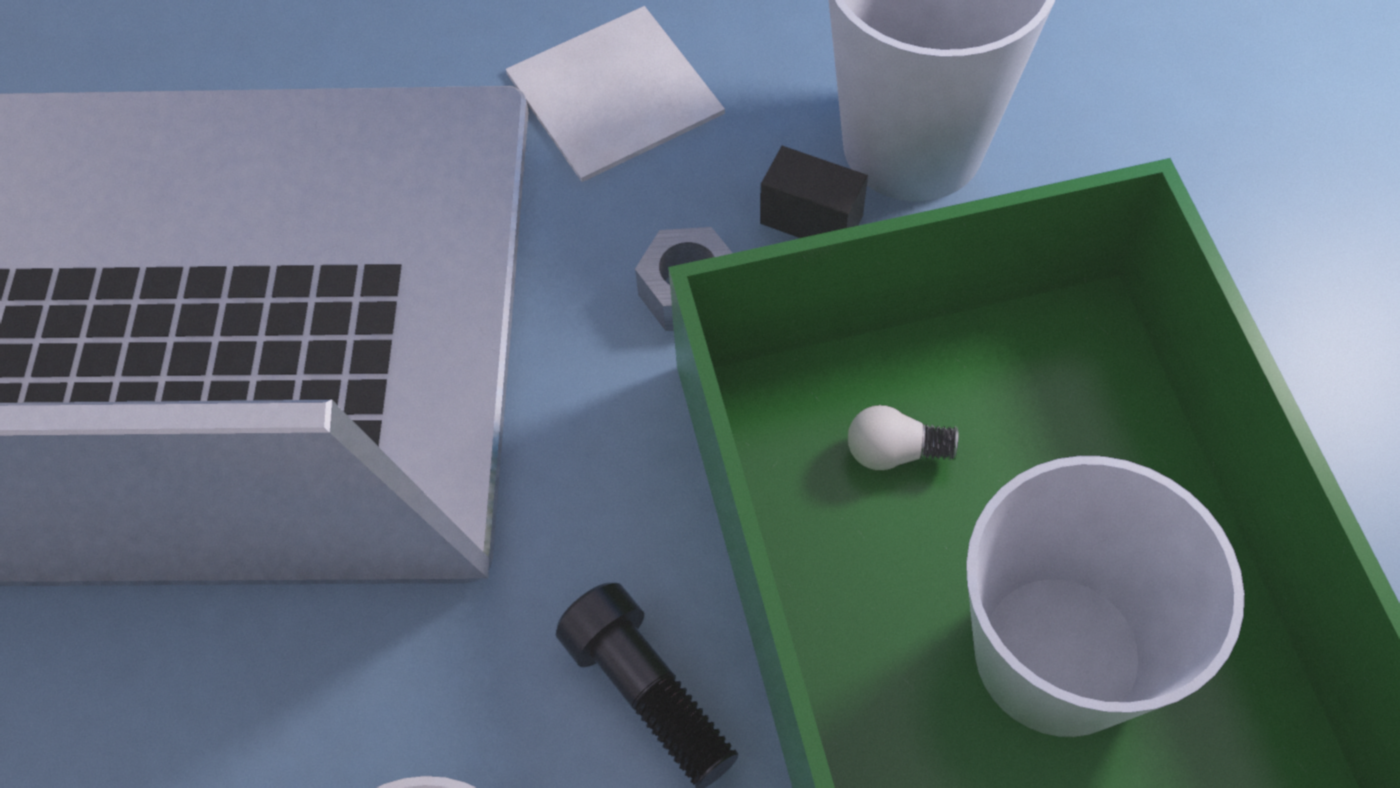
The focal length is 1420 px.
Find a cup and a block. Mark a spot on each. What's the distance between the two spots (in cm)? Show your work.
Cup: at (1098, 594), depth ≈ 53.8 cm
Block: at (810, 195), depth ≈ 60.3 cm
Offset across the image ≈ 19.1 cm
Depth offset = 60.3 − 53.8 = 6.5 cm
Straight-line distance = √(offset across the image² + depth offset²) = √(19.1² + 6.5²) = 20.2 cm
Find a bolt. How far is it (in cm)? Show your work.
Location: (643, 679)
Edges: (578, 598), (720, 776)
Span in the image = √((720 − 578)² + (776 − 598)²) = 228 px
Actual span ≈ 8.1 cm
Depth = focal length × actual span ÷ span in the image = 1420 × 8.1 ÷ 228 = 50.4 cm
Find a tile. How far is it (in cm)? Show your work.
Location: (614, 93)
Edges: (543, 126), (684, 58)
Span in the image = √((684 − 543)² + (126 − 58)²) = 157 px
Actual span ≈ 7.6 cm
Depth = focal length × actual span ÷ span in the image = 1420 × 7.6 ÷ 157 = 68.7 cm
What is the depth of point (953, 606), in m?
0.542
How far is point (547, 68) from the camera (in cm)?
67.7
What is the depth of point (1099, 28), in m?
0.684
